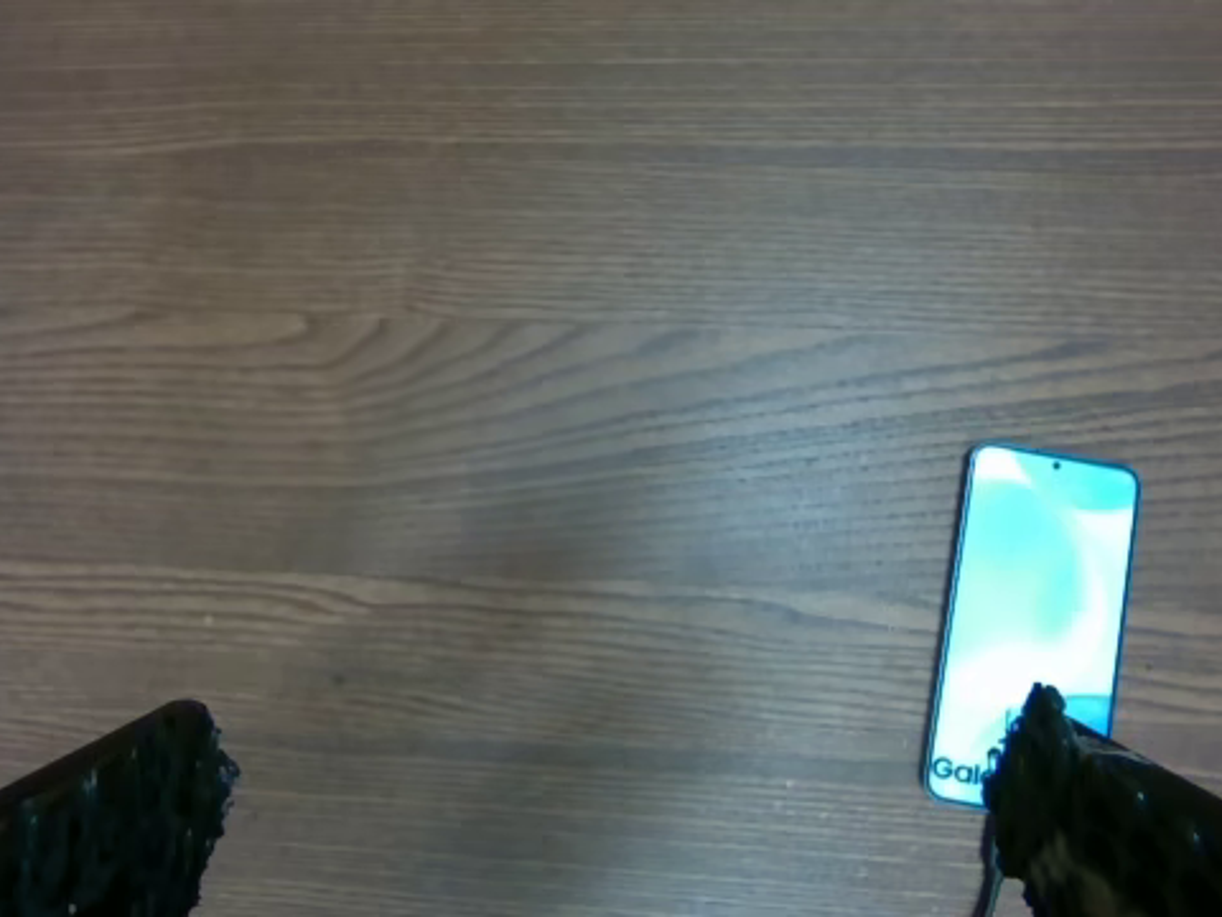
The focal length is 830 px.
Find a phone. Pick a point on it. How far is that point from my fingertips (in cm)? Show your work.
Where the fingertips would meet: at (617, 753), depth ≈ 9.5 cm
Phone: at (1050, 505), depth ≈ 36.5 cm
Forward = object depth - fingertip depth = 36.5 - 9.5 = 27.0 cm
Right of the fingertips ≈ 18.9 cm
Down from the fingertips ≈ -1.4 cm
Distance = √(forward² + right² + down²) = √(27.0² + 18.9² + (-1.4)²) = 33.0 cm
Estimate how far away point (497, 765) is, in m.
0.37
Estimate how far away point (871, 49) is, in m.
0.40
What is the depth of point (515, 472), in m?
0.38
